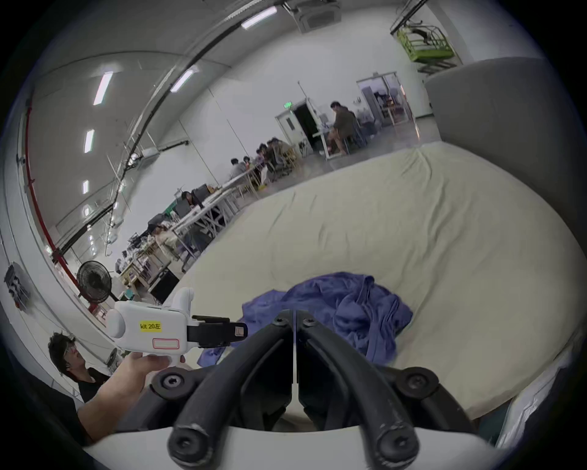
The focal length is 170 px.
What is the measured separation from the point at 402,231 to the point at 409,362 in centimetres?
38.8

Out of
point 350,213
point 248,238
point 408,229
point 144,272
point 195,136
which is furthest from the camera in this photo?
point 195,136

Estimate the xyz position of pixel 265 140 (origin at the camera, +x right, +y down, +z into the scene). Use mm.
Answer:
(-1210, -4064, 6690)

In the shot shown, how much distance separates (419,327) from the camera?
0.252m

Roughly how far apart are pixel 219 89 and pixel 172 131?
3.789 meters

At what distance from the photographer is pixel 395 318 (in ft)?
0.905

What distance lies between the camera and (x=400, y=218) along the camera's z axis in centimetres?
52.8

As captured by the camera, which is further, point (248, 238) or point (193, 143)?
point (193, 143)

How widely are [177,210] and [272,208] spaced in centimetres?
189.1

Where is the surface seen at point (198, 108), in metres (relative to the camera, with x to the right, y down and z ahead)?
(-4.560, -6.103, 6.072)

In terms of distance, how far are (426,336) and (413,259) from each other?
21.1 cm

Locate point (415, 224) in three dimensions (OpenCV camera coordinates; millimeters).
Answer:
(391, -34, 468)

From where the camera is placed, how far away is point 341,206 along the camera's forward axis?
0.793 m

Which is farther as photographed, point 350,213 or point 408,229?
point 350,213

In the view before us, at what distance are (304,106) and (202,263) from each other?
693.1cm

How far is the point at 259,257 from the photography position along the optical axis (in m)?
0.773

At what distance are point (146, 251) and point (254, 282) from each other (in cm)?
384.6

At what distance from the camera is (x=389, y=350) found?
0.240 meters

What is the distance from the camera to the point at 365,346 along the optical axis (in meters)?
0.263

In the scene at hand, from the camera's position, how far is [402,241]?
1.474 feet

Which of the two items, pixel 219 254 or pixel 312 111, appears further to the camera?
pixel 312 111

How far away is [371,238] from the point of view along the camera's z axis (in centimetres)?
53.1

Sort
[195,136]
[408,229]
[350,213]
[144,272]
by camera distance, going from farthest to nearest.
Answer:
[195,136] > [144,272] > [350,213] > [408,229]
